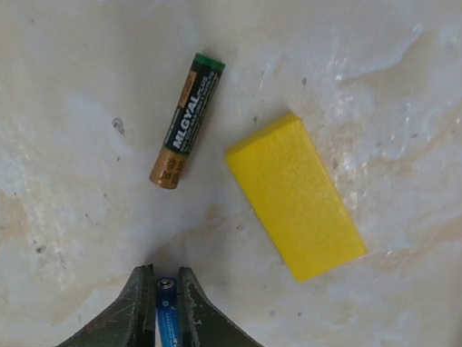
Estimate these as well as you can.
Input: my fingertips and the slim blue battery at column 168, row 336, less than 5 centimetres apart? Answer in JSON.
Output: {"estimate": true}
